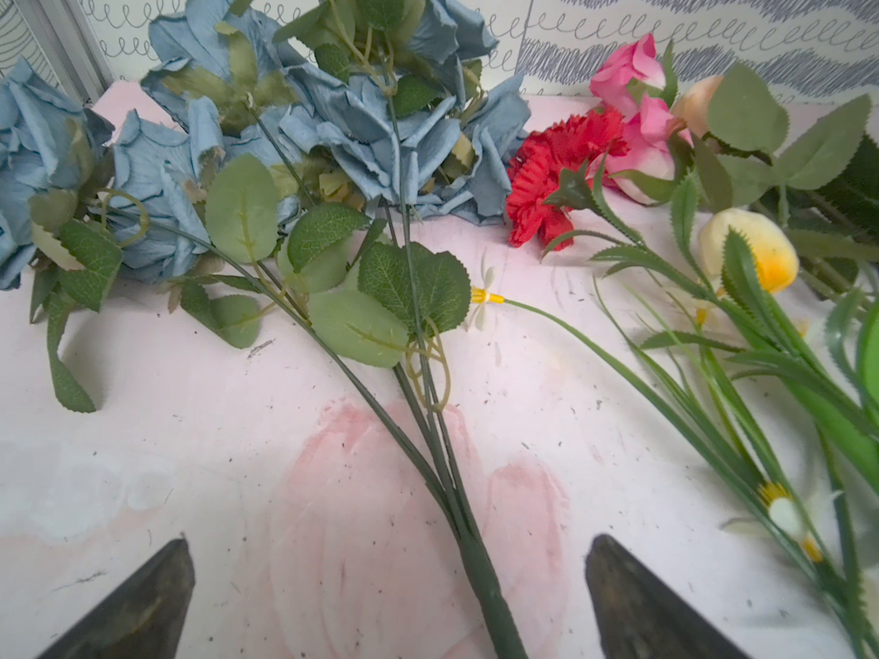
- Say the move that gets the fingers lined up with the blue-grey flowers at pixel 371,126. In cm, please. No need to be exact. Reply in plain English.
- To aim the arm at the blue-grey flowers at pixel 371,126, jog it 1 cm left and 8 cm up.
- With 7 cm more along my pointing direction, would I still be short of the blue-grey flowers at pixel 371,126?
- yep
